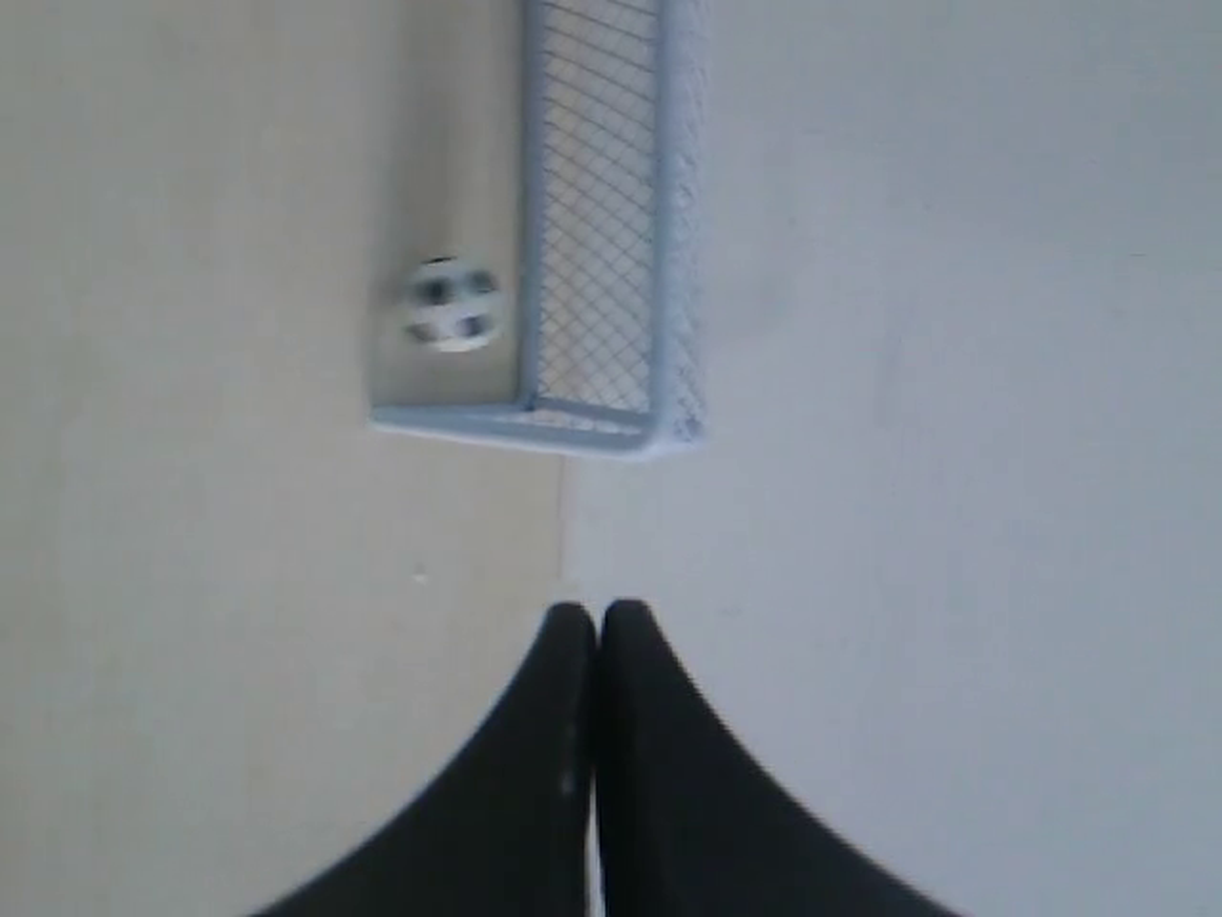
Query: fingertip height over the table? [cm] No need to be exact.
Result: 20
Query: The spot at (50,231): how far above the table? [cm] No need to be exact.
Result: 0
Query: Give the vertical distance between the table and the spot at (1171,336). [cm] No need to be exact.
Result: 25
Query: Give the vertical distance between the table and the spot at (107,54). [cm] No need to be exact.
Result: 0
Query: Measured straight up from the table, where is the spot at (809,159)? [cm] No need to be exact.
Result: 12
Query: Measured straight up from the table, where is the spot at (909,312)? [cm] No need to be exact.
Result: 16
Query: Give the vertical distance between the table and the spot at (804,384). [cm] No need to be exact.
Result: 12
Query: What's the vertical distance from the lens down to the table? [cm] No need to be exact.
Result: 27
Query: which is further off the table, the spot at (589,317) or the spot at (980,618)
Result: spot at (980,618)
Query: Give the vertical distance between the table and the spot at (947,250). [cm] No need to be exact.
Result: 18
